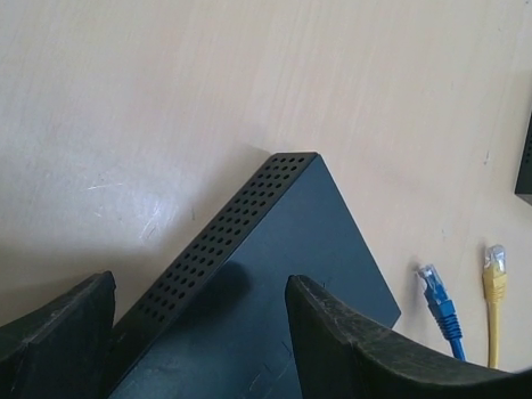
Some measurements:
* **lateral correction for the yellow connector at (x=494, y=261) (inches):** right: 8.1
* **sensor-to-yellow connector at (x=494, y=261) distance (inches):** 12.6
